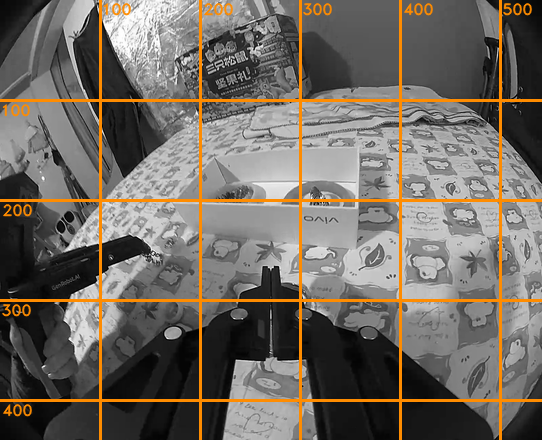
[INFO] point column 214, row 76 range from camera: 520 millimetres.
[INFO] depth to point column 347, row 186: 215 millimetres.
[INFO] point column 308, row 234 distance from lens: 168 millimetres.
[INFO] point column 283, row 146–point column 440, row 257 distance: 274 millimetres.
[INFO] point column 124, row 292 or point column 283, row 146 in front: Point column 124, row 292.
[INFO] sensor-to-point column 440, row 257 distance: 125 millimetres.
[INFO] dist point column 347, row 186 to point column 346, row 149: 41 millimetres.
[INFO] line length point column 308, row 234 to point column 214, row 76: 619 millimetres.
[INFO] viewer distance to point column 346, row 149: 194 millimetres.
